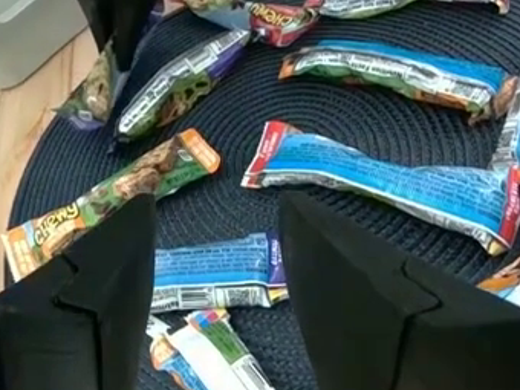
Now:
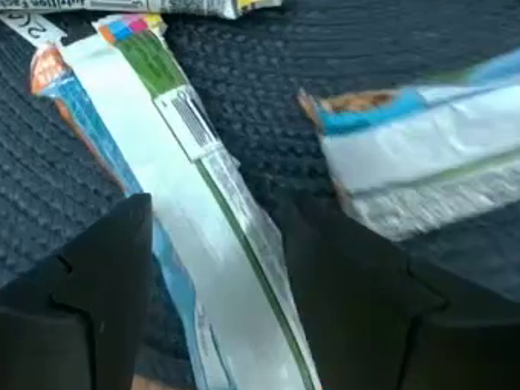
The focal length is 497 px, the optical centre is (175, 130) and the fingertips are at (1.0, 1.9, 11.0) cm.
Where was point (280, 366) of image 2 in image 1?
out of view
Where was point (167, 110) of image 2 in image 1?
[239, 372]
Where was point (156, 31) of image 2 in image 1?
[224, 320]
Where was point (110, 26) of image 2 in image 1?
[196, 319]
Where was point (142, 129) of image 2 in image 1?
[226, 385]
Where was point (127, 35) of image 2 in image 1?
[207, 325]
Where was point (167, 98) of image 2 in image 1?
[238, 364]
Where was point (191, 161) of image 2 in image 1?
out of view
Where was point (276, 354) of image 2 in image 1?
out of view
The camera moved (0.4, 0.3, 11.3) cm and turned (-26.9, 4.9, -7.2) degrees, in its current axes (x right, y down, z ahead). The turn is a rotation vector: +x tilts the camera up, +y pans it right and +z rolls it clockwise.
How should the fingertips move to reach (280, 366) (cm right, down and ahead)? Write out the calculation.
Match in image 1: out of view, so can't triangulate
Depth ~ 11.7 cm
Right of the camera = (x - centre x) * depth / focal length = (280 - 175) * 11.7 / 497 = 2.5 cm
Down from the camera = (y - centre y) * depth / focal length = (366 - 130) * 11.7 / 497 = 5.6 cm
From the fingertips = (right, down, depth) - fingertips = (2.5, 5.6, 11.7) - (1.0, 1.9, 11.0) = (1.5, 3.7, 0.7) cm
Would the fingertips close on that exact spot? no
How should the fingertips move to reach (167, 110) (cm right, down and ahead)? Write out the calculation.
Match in image 1: (239, 372)
Lens distortion: small, but there's too little parallax to triangulate reliably
Depth ~ 13.0 cm
Right of the camera = (x - centre x) * depth / focal length = (167 - 175) * 13.0 / 497 = -0.2 cm
Down from the camera = (y - centre y) * depth / focal length = (110 - 130) * 13.0 / 497 = -0.5 cm
From the fingertips = (right, down, depth) - fingertips = (-0.2, -0.5, 13.0) - (1.0, 1.9, 11.0) = (-1.2, -2.4, 2.0) cm
Would the fingertips close on that exact spot? no
